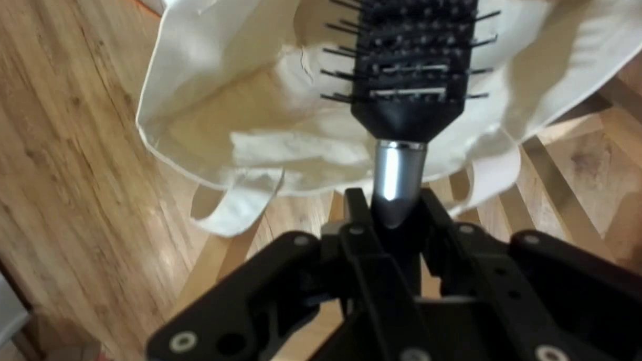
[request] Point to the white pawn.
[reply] not in this picture
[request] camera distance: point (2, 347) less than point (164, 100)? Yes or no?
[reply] no
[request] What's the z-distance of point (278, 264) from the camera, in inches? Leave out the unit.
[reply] 4.2
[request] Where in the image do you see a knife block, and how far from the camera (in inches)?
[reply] not in frame
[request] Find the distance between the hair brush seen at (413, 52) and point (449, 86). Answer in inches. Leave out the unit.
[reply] 0.7
